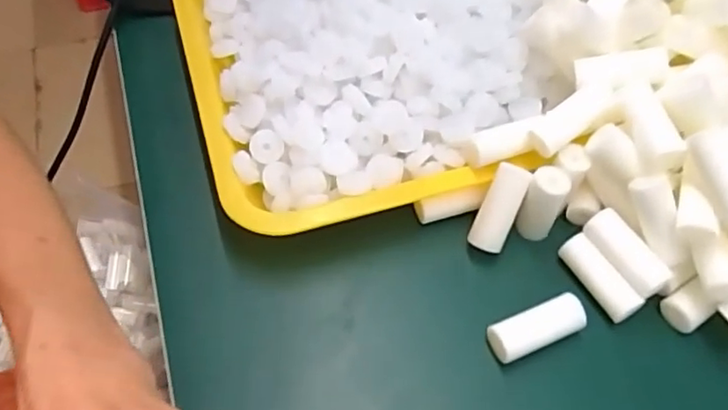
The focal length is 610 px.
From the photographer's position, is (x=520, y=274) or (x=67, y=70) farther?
(x=67, y=70)

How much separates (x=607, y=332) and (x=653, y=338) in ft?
0.084

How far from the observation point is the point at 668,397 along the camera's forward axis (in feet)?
1.063

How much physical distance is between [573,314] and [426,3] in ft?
0.690

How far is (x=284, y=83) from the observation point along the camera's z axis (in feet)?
1.238

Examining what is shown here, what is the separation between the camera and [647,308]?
345mm

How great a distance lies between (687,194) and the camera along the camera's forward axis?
0.326m

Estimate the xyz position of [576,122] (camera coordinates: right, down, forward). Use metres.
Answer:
(0.121, -0.047, 0.348)

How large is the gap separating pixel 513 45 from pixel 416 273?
15.7cm

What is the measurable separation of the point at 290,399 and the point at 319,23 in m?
0.225

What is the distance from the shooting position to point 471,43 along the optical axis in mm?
384

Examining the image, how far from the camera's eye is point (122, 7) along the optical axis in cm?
47.4

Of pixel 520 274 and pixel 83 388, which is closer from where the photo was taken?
pixel 83 388

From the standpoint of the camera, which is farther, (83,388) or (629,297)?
(629,297)

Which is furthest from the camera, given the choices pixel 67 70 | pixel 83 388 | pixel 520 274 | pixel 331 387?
pixel 67 70

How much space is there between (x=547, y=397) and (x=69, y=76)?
65.67 inches

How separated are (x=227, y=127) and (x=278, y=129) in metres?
0.034

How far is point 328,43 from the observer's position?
0.378m

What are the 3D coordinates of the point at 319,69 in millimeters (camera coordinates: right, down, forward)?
(-27, -83, 375)

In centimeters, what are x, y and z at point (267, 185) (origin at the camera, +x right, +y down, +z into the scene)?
(-5.8, -1.2, 37.0)

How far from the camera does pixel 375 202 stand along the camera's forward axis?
349 mm

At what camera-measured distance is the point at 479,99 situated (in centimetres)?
38.4

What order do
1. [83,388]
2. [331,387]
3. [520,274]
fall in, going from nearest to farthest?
1. [83,388]
2. [331,387]
3. [520,274]
